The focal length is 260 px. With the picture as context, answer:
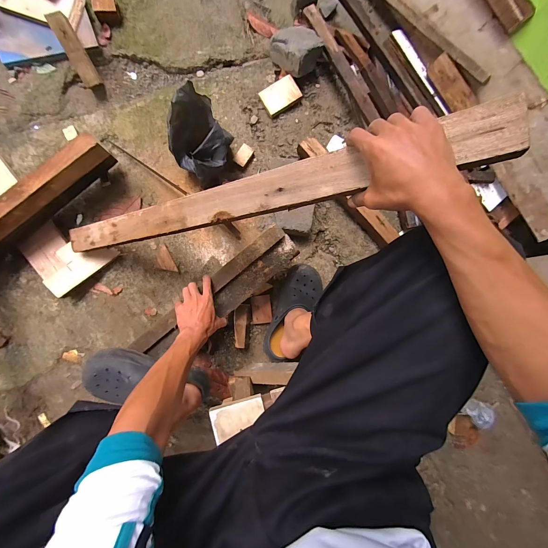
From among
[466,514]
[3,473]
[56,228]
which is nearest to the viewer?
[3,473]

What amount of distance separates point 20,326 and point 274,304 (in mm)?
673

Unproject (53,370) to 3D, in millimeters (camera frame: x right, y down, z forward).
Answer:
(-587, 255, 708)

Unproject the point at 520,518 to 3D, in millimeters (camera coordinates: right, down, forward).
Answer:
(756, 751, 829)

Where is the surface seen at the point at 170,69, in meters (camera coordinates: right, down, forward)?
(-0.308, -0.608, 0.775)

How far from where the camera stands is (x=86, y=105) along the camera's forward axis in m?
0.762

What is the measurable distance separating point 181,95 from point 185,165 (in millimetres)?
157

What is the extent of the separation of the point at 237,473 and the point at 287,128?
0.838 m

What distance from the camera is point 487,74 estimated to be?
2.285ft

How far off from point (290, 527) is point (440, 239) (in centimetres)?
34.1

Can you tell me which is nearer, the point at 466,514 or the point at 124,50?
the point at 124,50

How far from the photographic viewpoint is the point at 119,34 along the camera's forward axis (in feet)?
2.496

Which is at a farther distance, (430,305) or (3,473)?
(3,473)

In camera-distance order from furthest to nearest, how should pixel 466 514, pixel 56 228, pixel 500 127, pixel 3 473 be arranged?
pixel 466 514
pixel 56 228
pixel 3 473
pixel 500 127

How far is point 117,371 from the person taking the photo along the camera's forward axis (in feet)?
1.904

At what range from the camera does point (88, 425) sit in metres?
0.439

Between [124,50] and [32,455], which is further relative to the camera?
[124,50]

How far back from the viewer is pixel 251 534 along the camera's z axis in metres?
0.288

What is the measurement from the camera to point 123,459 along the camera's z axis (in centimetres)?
30.1

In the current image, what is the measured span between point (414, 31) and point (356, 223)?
1.929 ft

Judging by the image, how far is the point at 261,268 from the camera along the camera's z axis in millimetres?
651

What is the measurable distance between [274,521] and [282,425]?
11.6cm

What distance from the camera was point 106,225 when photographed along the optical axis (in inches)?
23.12
